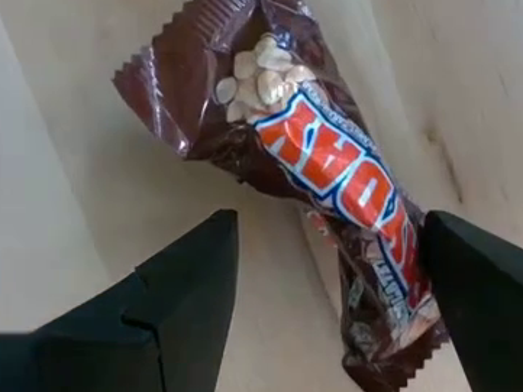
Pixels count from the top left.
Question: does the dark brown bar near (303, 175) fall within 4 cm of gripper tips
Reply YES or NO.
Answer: YES

